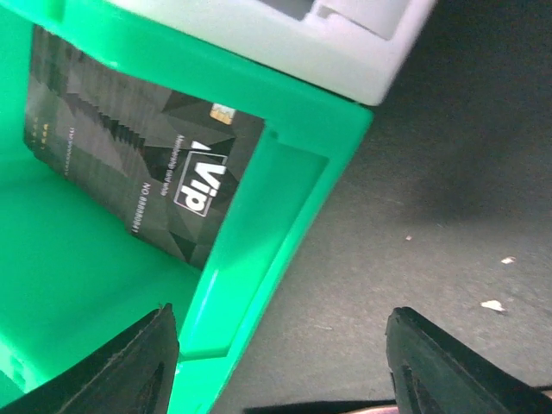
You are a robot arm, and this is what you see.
Looking through the camera, the spot at pixel (42, 276) is about 14.1 cm away.
By my estimate, the spot at pixel (526, 154) is 10.5 cm from the camera.
In the depth comparison of the spot at pixel (303, 304) and the spot at pixel (461, 52), the closer one is the spot at pixel (461, 52).
The spot at pixel (310, 179) is at a depth of 9.5 cm.
